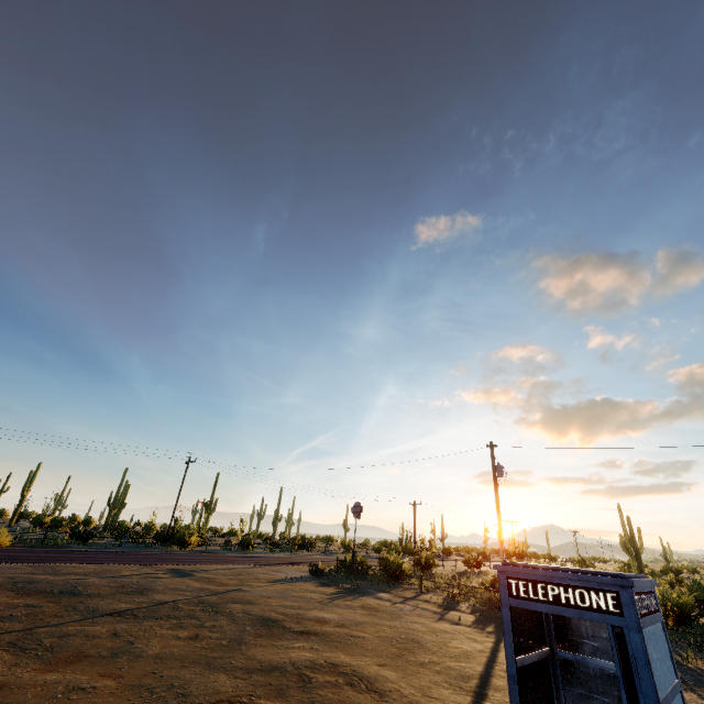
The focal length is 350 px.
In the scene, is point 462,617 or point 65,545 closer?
point 462,617

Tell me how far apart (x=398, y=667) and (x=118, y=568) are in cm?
1674

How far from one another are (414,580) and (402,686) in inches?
666

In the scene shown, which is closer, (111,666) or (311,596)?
(111,666)

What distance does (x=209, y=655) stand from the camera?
8.40 meters

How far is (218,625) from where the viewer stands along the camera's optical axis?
1059 centimetres

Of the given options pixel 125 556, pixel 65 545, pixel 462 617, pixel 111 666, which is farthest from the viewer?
pixel 65 545

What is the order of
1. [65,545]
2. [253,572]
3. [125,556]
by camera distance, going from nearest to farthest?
[253,572] < [125,556] < [65,545]

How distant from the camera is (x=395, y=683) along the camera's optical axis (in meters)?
7.64

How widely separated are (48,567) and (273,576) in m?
10.9

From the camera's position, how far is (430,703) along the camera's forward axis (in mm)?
6879

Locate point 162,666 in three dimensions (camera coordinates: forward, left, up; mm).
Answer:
(7609, 4102, -6789)

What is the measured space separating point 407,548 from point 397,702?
52.2 m

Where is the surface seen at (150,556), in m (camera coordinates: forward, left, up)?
(24.47, 14.03, -14.18)

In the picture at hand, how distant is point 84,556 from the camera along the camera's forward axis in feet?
69.4

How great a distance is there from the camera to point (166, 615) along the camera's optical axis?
36.6ft

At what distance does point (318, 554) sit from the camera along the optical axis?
41.2 metres

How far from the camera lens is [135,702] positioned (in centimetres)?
606

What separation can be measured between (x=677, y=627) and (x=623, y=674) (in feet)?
72.0

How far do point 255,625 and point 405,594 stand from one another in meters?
11.3

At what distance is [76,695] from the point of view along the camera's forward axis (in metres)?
6.10

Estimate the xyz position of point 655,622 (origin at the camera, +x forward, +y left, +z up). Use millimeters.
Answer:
(2773, -2388, -2128)

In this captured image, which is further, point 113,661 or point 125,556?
point 125,556
